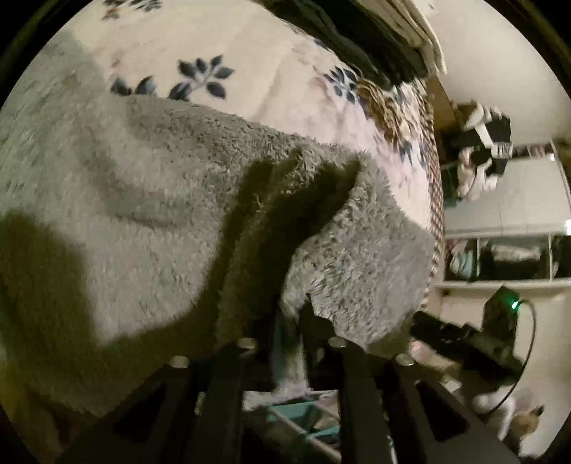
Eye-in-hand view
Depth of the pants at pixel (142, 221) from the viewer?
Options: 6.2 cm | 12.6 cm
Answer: 12.6 cm
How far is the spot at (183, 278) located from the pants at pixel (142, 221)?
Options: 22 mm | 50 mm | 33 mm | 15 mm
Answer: 50 mm
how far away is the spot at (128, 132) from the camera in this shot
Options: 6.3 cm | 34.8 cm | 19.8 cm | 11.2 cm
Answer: 11.2 cm
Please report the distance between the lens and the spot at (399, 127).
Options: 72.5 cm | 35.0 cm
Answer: 35.0 cm
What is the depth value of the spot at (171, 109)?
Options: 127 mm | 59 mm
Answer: 127 mm
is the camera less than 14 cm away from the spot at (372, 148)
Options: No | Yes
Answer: No
